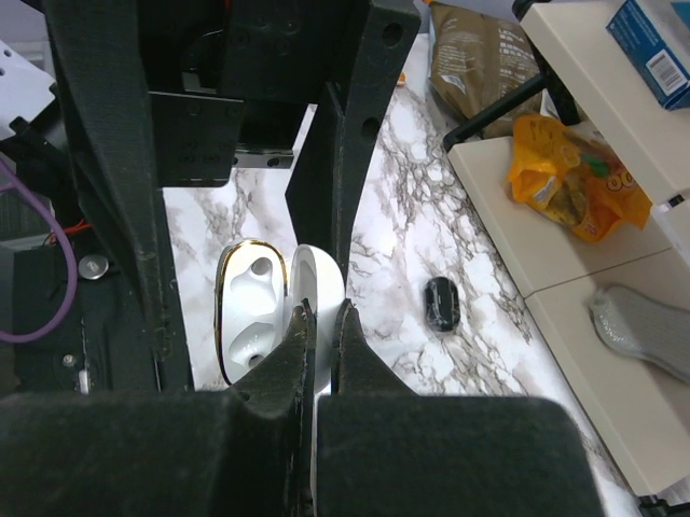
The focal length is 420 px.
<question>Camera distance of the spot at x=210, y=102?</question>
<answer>Roughly 15.5 centimetres</answer>
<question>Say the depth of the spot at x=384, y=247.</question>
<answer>Roughly 53.2 centimetres</answer>
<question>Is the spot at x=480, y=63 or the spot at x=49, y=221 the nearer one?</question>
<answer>The spot at x=49, y=221</answer>
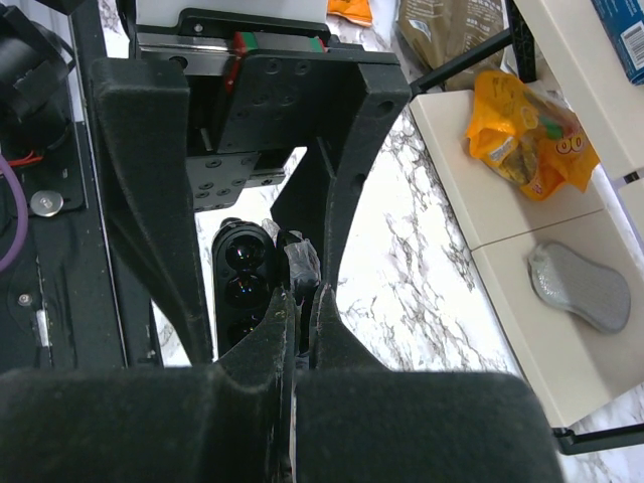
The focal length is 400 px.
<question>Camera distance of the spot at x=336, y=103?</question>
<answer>Roughly 14.2 centimetres</answer>
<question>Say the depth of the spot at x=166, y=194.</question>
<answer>Roughly 12.0 centimetres</answer>
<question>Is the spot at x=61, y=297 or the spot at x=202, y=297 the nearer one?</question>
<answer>The spot at x=202, y=297</answer>
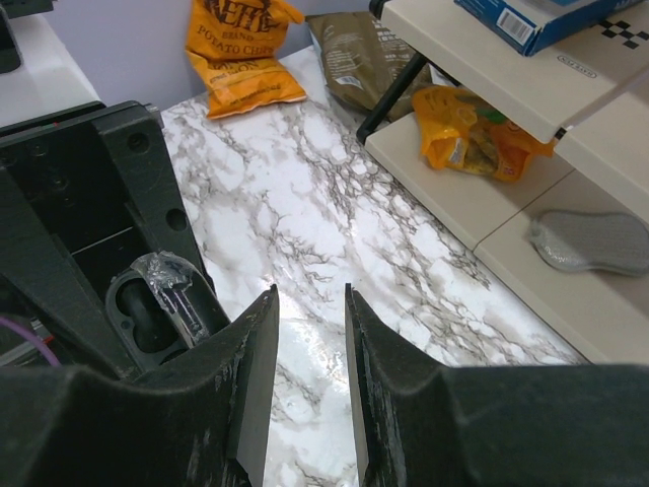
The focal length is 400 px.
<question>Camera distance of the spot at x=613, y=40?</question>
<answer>Roughly 40.7 centimetres</answer>
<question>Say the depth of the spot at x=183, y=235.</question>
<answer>Roughly 16.4 centimetres</answer>
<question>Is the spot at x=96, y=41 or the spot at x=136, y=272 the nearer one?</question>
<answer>The spot at x=136, y=272</answer>
